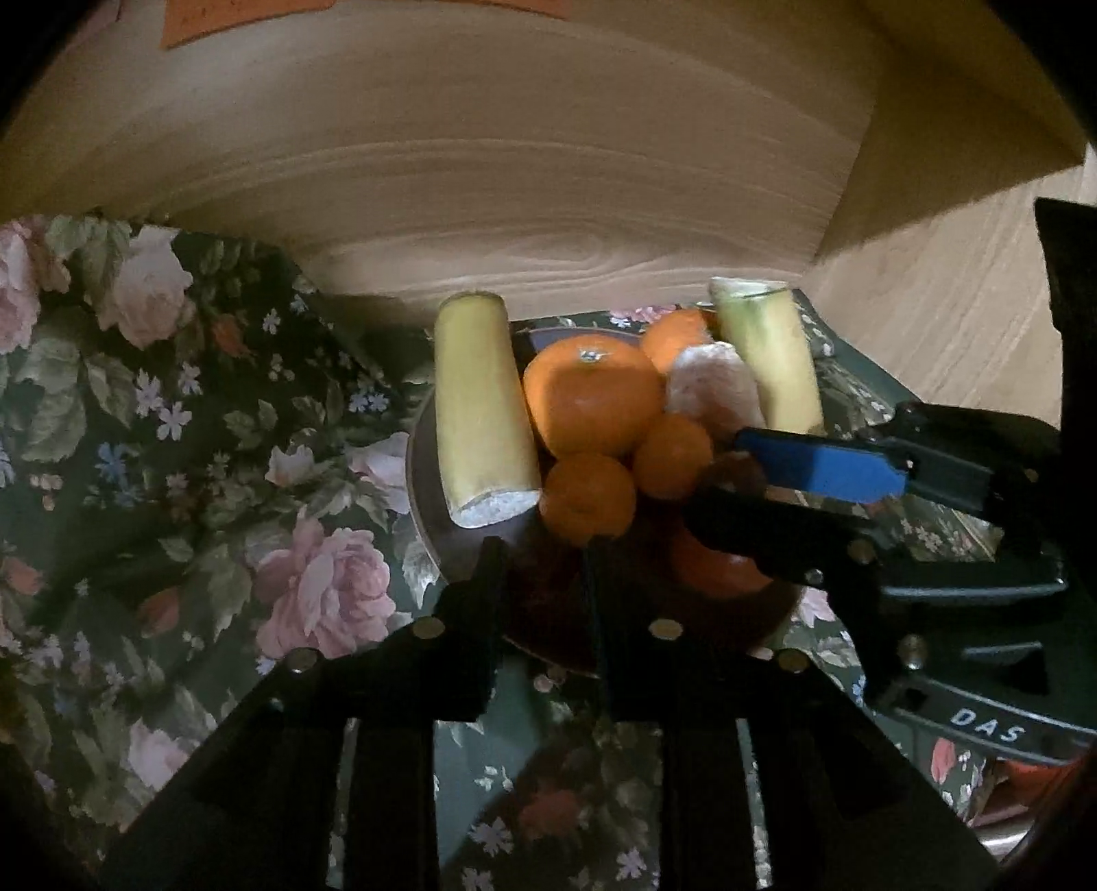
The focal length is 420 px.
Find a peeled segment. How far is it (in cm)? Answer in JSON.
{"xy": [489, 471], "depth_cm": 14.2}
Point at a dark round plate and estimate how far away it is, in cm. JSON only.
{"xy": [546, 623], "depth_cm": 13.2}
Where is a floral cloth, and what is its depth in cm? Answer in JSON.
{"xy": [203, 496], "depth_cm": 13.3}
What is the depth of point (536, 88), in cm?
16.2
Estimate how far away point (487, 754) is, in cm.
11.1
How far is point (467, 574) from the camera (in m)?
0.135
